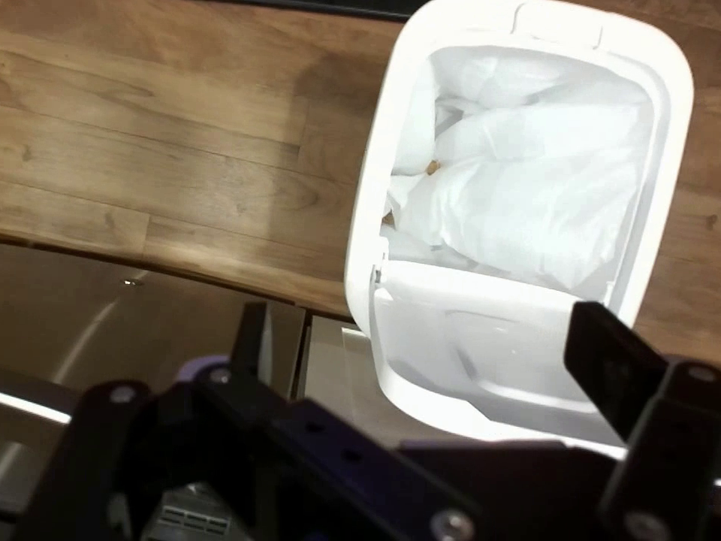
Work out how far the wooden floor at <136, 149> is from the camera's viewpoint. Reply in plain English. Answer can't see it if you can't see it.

Around 112.2cm.

